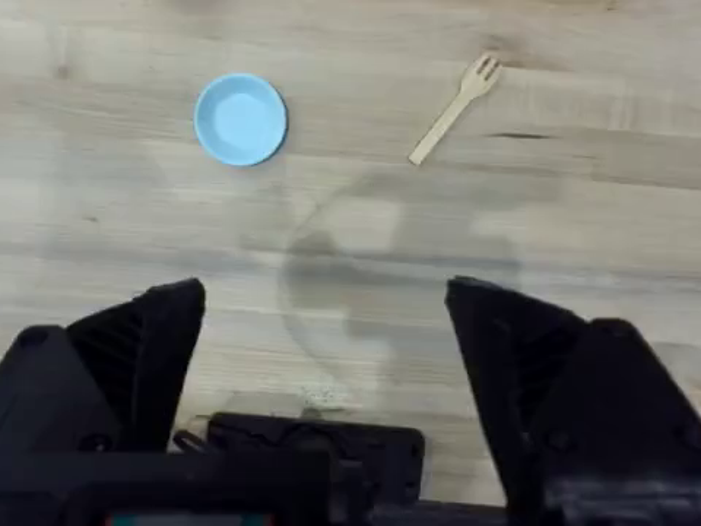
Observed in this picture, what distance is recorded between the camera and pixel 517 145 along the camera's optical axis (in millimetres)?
479

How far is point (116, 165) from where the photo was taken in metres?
0.46

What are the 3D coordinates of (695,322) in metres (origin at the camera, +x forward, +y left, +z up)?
(0.506, -0.315, -0.054)

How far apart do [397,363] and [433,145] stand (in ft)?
0.65

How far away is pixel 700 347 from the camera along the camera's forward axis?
0.51 metres

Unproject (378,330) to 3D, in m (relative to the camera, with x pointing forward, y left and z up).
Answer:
(0.493, -0.026, -0.062)

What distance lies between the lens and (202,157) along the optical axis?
0.47 metres

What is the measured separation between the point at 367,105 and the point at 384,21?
0.07m

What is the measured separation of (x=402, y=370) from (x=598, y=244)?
0.687 feet

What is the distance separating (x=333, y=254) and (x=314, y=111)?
12.8 centimetres

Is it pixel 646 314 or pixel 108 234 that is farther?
pixel 646 314

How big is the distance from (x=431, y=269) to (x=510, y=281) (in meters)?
0.07

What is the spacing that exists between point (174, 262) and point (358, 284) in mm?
168

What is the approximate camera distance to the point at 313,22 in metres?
0.46

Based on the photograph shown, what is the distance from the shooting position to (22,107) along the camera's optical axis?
452 millimetres

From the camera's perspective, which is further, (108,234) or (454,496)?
(454,496)

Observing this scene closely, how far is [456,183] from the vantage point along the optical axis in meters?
0.48

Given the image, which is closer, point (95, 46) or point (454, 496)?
point (95, 46)

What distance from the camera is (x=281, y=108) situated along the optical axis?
17.86 inches

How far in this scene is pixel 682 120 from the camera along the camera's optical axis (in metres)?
0.48

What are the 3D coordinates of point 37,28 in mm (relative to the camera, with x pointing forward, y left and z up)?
(445, 271, 203)
